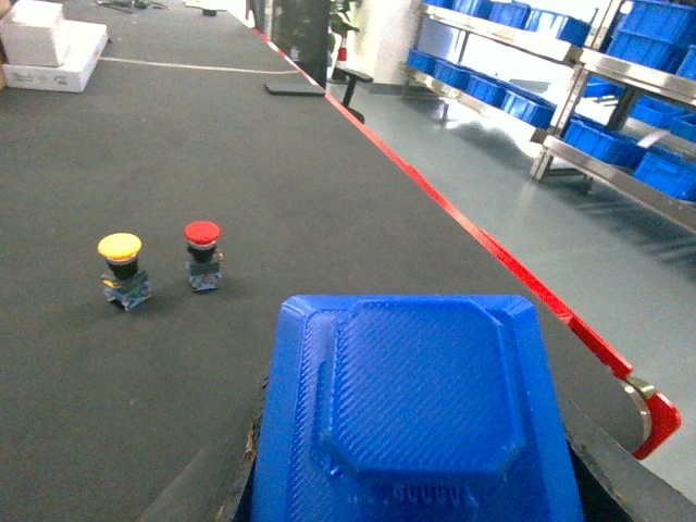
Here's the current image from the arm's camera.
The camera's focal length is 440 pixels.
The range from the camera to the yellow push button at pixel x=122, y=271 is 0.447 meters.
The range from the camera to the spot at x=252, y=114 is 1.056 meters.
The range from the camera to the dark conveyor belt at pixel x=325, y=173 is 0.862 meters.
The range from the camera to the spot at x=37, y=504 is 0.314 meters.
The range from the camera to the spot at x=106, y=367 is 0.412 meters.
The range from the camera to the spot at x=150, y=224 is 0.613 meters.
